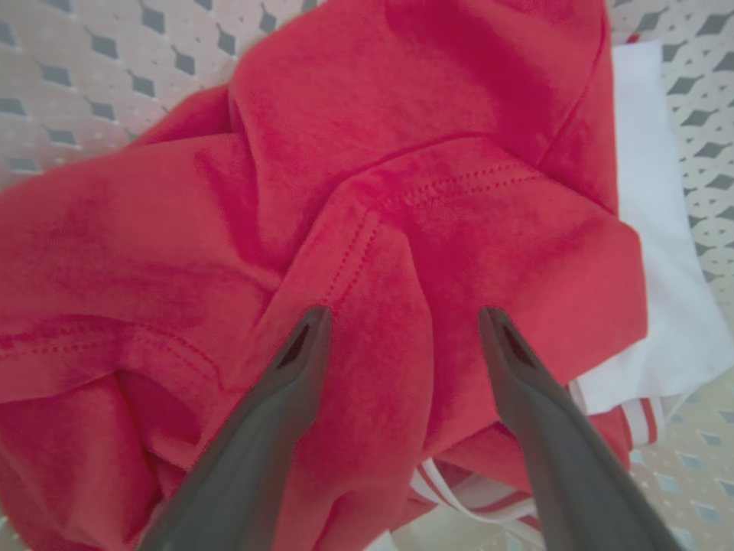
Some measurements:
How far is the point at (514,284) to the clothing at (398,191)? Reply in plain English. If something is missing from the image, reply "N/A".

The clothing at (398,191) lies at a distance from the point at (514,284) of about 4.1 cm.

Any idea how far the point at (272,137) is from the point at (398,227)? Reply in plain English.

A straight line from the point at (272,137) to the point at (398,227) would be 4.1 cm long.

